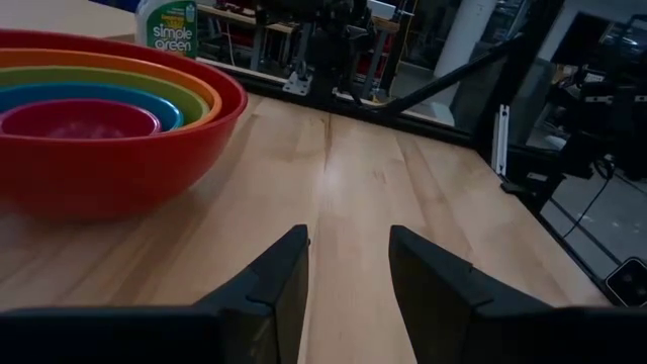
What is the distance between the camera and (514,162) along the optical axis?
2.300 ft

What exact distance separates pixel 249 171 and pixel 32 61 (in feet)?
0.786

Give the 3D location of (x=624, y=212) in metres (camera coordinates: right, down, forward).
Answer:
(2.303, 0.214, 2.499)

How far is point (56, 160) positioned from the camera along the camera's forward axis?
19.8cm

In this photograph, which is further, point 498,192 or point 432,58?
point 432,58

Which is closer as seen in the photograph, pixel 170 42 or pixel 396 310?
pixel 396 310

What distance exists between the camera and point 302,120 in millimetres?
619

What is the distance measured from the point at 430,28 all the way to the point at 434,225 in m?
4.907

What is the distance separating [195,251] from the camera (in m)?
0.290

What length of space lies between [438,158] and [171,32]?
521 mm

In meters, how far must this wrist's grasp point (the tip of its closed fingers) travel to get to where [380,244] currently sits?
0.257

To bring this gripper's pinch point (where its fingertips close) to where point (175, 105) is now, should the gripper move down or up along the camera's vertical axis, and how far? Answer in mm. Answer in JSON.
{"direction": "up", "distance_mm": 104}

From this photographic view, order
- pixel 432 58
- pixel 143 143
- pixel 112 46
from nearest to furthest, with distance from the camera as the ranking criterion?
pixel 143 143 < pixel 112 46 < pixel 432 58

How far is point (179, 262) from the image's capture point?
0.274 m

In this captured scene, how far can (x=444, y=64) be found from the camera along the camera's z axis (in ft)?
15.252

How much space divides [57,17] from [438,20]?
4.778 m

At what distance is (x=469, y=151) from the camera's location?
698mm

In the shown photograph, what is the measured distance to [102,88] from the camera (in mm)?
337

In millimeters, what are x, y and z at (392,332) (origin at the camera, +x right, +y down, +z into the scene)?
(55, 122, 270)

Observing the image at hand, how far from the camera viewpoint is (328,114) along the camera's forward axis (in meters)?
0.683

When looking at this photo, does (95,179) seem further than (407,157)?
No

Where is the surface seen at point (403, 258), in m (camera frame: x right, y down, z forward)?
(0.022, 0.020, 0.091)

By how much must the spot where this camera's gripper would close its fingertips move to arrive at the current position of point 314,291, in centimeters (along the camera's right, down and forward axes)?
(-2.0, 7.3, 17.4)

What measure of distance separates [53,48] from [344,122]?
1.496 ft

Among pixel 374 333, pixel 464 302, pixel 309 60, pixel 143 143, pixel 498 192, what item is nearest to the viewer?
pixel 464 302

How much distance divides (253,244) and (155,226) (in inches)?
3.59

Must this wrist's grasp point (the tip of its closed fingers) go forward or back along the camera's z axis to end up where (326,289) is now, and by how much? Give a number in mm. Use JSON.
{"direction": "forward", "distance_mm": 181}
